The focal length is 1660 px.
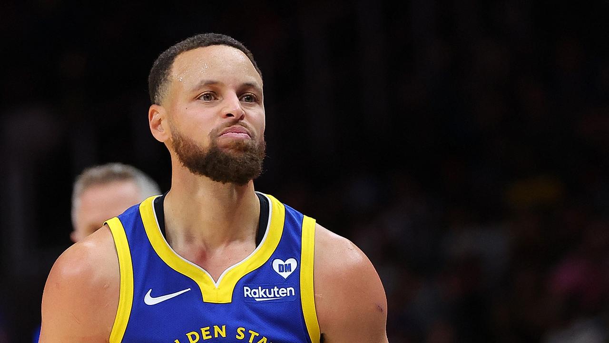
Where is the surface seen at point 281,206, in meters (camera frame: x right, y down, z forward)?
(-0.08, 0.13, 5.97)

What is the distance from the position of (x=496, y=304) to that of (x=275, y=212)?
8030 millimetres

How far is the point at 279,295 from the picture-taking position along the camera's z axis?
5.34 metres

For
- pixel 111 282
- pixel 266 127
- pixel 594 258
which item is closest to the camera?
pixel 111 282

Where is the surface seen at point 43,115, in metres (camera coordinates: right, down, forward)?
(-2.47, -0.53, 15.72)

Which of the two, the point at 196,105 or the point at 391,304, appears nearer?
the point at 196,105

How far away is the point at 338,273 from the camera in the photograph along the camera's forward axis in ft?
18.0

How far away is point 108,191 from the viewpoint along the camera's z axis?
7676 mm

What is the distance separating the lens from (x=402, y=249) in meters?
15.2

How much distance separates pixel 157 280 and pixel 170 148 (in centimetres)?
62

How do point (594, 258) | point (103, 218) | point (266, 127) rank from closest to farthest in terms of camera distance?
point (103, 218) < point (594, 258) < point (266, 127)

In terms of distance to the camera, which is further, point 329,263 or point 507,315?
point 507,315

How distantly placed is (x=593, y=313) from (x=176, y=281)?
764cm

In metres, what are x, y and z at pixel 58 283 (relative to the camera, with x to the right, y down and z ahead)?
(-0.77, 0.35, 5.24)

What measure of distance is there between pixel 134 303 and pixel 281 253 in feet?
1.95

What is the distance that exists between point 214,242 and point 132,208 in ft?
1.30

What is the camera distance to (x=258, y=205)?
587cm

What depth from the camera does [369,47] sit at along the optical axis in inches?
673

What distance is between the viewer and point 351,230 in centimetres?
1609

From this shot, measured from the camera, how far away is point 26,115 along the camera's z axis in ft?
51.4

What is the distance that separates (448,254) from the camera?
14742 mm

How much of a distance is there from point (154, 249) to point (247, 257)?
317 mm
